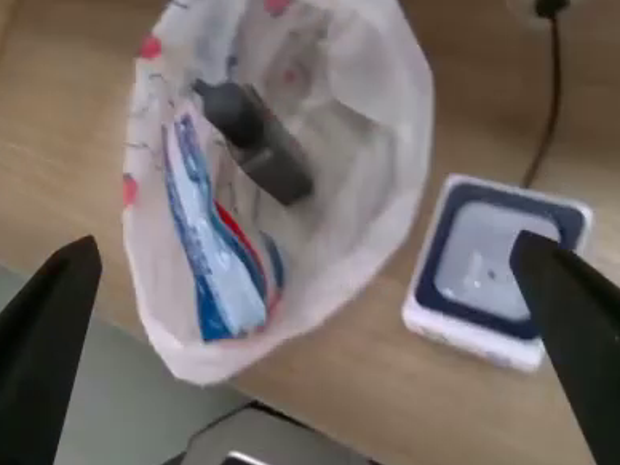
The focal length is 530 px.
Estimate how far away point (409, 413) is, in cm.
39.4
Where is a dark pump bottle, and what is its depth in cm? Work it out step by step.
Location: (269, 154)
Edges: (234, 154), (277, 118)
Span in the image = sqrt((277 - 234)^2 + (154 - 118)^2) = 56 px
Actual span: about 4.2 cm
Distance from the camera = focal length * actual span / span in the image = 530 * 4.2 / 56 = 39.8 cm
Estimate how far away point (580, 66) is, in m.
0.391
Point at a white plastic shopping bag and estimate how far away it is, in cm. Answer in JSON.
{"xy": [321, 48], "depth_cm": 44.7}
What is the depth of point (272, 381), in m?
0.437
